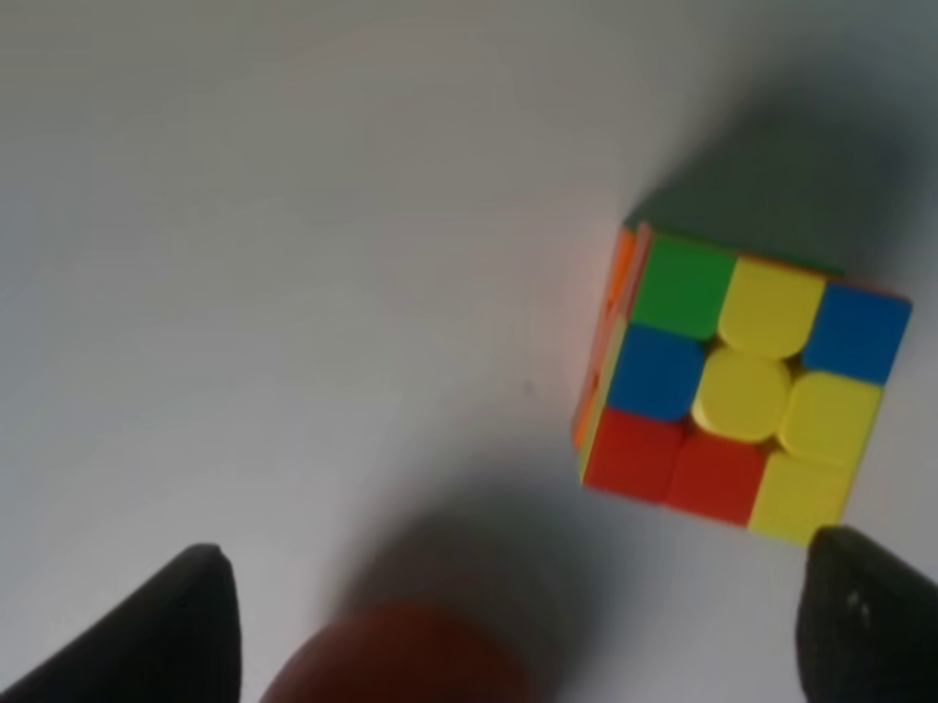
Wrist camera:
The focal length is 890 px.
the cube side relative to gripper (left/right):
right
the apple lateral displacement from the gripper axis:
0.021 m left
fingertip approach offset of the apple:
0.060 m
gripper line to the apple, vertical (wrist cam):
0.071 m down
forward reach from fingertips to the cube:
0.073 m
